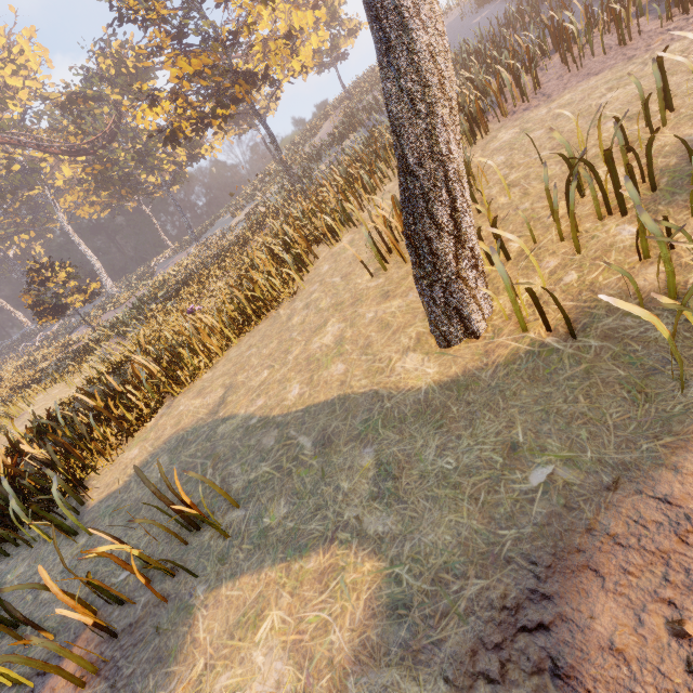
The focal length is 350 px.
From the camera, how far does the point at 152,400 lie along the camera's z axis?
9.56m

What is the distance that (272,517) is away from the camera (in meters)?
3.97

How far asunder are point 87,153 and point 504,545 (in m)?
47.2

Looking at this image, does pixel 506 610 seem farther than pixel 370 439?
No

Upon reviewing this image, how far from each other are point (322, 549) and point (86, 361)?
26485mm

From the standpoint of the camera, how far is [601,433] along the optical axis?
2.73 m

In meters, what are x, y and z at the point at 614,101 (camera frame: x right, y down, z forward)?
(5.16, -4.73, 6.68)

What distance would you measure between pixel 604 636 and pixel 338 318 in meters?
5.75

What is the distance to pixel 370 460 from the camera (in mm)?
3834

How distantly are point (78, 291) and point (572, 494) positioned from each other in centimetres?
3738

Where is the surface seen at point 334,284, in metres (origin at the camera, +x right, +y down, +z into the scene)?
(-0.31, -1.54, 8.59)

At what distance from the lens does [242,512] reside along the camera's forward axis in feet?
14.1

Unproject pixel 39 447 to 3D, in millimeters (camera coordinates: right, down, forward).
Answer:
(-7094, 2340, 8008)

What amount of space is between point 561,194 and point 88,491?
10.1m

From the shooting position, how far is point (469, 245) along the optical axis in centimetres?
383

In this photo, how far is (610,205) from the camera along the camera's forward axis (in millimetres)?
4379

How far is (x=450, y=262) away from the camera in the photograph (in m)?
3.88

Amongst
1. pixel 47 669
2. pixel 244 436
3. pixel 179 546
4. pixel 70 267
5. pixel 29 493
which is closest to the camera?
pixel 47 669

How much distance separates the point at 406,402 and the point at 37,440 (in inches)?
378

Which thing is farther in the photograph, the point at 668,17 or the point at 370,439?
the point at 668,17

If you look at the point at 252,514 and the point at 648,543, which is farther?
the point at 252,514

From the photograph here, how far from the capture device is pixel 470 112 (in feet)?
35.2

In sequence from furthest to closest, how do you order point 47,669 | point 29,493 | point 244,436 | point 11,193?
point 11,193
point 29,493
point 244,436
point 47,669
